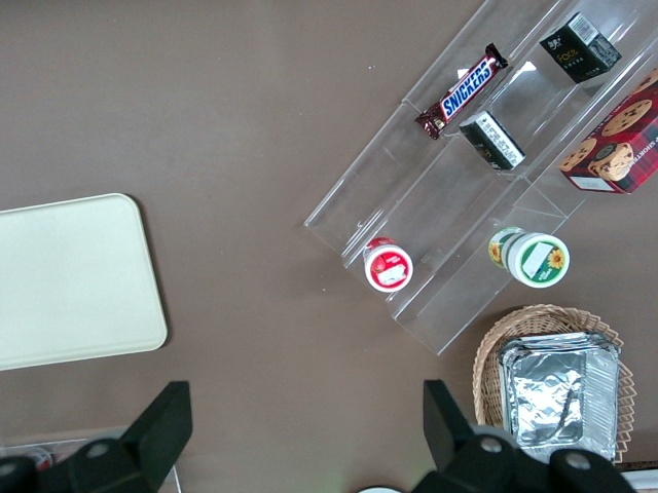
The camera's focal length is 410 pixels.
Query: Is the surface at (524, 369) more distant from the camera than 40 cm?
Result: Yes
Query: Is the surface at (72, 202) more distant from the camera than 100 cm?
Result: No
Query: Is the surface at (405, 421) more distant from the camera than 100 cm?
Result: No
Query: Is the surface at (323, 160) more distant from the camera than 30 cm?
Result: Yes
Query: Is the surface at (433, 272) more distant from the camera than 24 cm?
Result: Yes
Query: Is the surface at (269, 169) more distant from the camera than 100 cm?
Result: No
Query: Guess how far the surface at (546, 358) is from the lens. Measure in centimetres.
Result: The distance from the camera to the surface at (546, 358) comes out to 56.8 cm.
